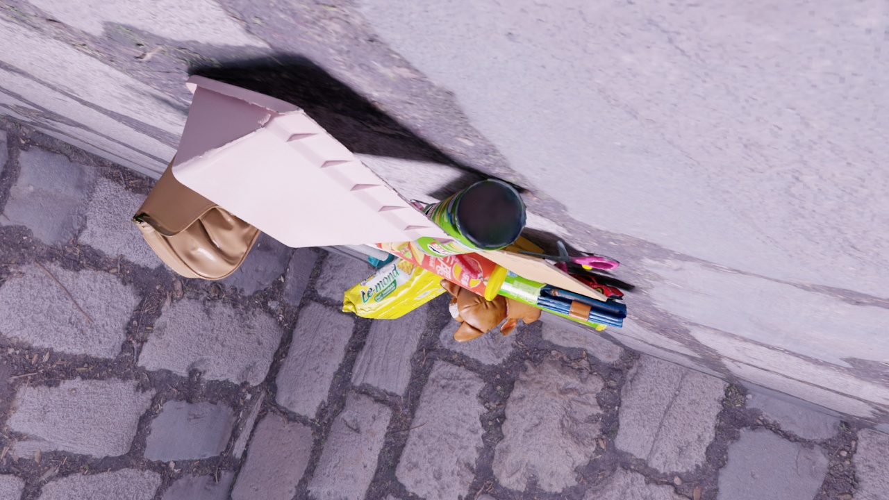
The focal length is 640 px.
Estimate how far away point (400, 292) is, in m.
1.243
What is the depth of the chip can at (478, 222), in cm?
71.4
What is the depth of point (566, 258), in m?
0.834
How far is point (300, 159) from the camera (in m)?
0.558
